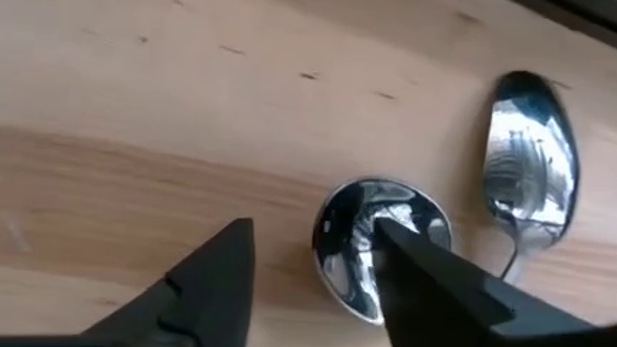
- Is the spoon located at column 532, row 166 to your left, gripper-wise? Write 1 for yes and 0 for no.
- 0
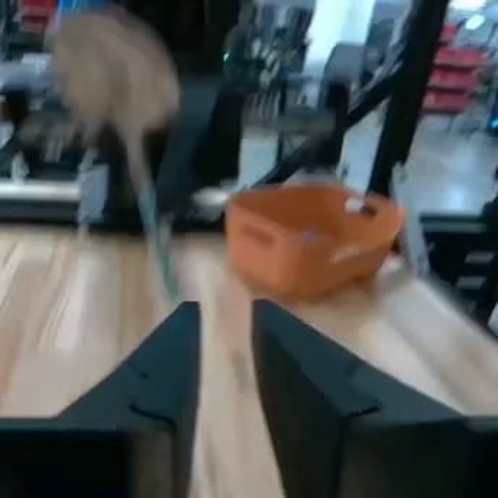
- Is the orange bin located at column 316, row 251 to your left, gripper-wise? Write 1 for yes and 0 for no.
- 0
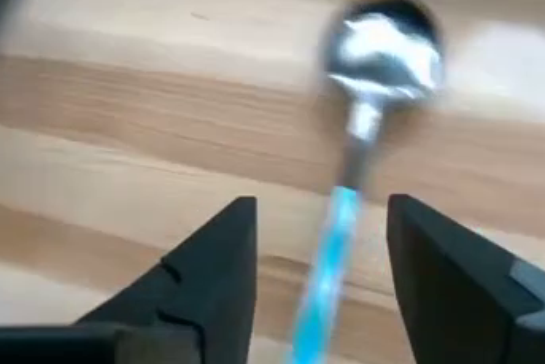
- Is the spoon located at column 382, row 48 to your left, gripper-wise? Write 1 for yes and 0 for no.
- 0
